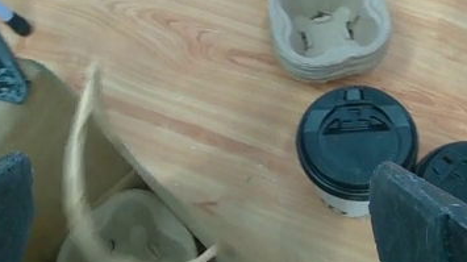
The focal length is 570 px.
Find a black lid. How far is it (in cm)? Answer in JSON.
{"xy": [357, 131], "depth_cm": 41.8}
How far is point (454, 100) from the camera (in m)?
0.543
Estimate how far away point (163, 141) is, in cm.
56.3
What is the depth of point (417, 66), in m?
0.564
